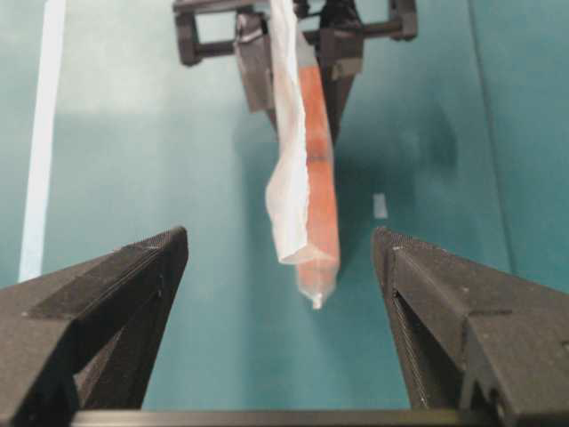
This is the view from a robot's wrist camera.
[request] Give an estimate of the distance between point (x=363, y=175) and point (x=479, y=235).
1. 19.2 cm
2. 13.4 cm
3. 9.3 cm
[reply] 3
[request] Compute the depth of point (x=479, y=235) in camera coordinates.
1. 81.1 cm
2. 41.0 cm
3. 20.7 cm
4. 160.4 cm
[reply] 2
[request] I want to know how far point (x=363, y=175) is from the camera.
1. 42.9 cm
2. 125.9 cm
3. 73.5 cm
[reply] 1
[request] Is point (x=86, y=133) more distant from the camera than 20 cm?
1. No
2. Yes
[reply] 2
